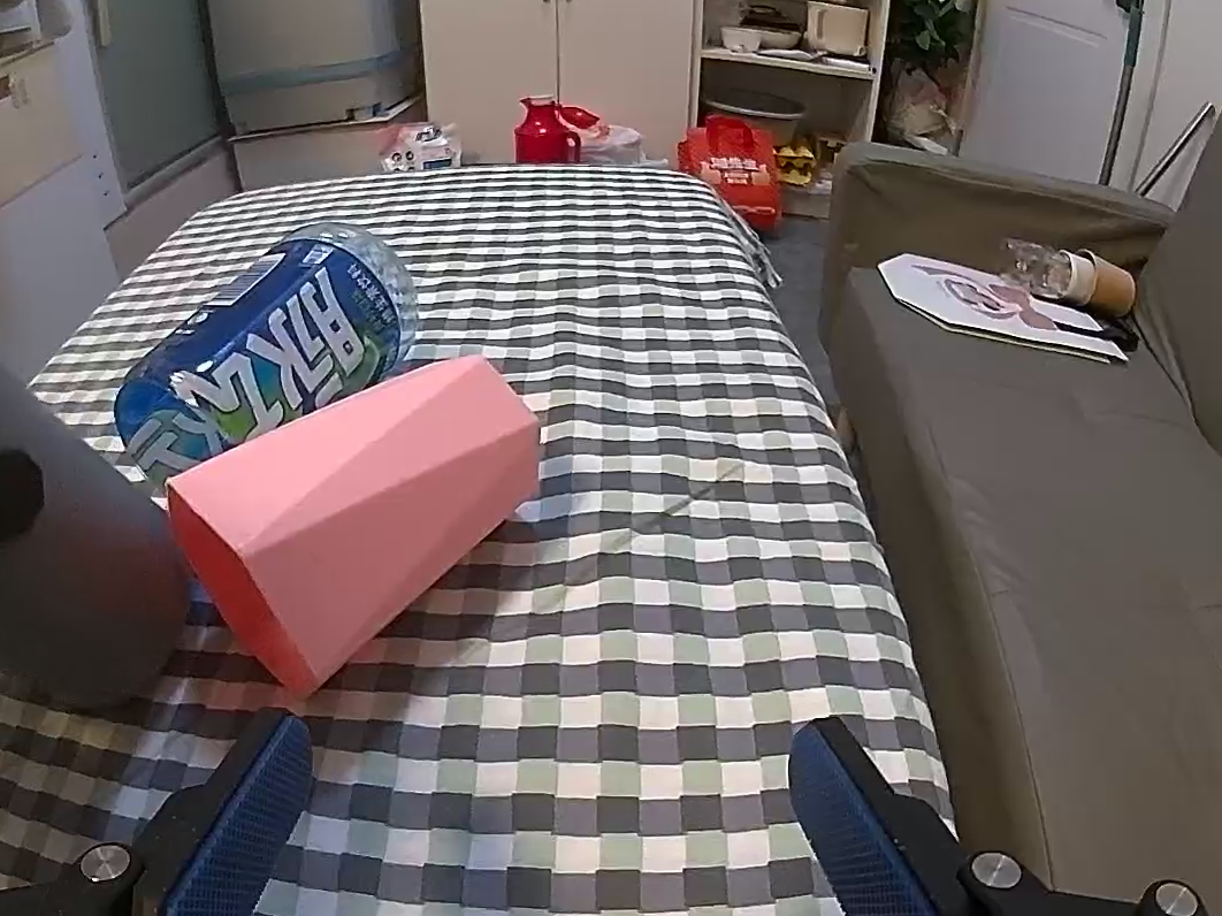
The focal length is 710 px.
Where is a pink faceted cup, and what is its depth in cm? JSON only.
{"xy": [357, 504], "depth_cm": 16.1}
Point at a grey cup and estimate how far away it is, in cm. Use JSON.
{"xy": [23, 548], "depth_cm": 12.3}
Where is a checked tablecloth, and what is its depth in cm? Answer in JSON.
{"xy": [554, 791], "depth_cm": 16.3}
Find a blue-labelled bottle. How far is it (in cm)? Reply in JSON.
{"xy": [266, 364], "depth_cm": 20.0}
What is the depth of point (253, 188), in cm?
174.0
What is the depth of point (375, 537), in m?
0.17
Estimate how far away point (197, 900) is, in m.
0.06
